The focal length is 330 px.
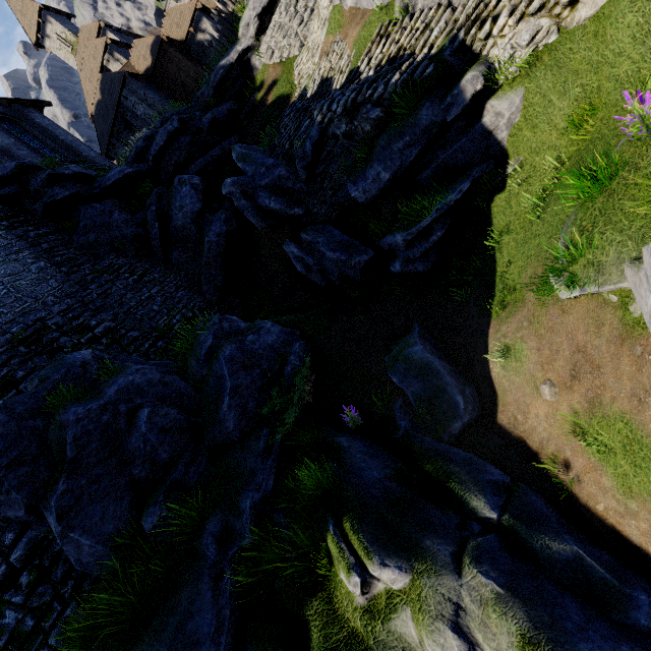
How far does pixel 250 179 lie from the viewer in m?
14.4

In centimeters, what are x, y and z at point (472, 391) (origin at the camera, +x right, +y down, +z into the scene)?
(335, 150, 743)

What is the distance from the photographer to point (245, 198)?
14.3 m

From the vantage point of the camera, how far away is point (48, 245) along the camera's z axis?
14156 mm

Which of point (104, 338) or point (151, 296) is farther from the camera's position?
point (151, 296)

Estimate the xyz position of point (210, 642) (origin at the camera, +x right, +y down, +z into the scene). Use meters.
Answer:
(-1.78, 4.88, 5.01)

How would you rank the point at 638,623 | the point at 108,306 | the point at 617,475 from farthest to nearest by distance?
1. the point at 108,306
2. the point at 617,475
3. the point at 638,623

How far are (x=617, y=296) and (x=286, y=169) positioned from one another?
11938 mm

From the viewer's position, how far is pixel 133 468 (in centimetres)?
745

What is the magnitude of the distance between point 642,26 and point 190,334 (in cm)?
1209

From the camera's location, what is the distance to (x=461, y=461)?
6.13 m

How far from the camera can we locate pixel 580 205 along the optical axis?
5148mm

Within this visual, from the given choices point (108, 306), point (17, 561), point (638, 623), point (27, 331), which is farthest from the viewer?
point (108, 306)

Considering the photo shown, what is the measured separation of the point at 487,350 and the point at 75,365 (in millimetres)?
10819

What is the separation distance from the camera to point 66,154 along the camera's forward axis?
19.2 meters

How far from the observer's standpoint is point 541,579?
429 centimetres

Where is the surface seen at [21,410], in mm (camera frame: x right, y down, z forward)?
(-7411, 2073, 7945)

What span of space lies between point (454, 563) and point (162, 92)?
3494cm

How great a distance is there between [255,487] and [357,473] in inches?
86.5

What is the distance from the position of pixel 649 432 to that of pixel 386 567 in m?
3.80

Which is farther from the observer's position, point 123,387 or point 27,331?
point 27,331

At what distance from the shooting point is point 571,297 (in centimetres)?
485

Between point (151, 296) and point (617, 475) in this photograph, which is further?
point (151, 296)
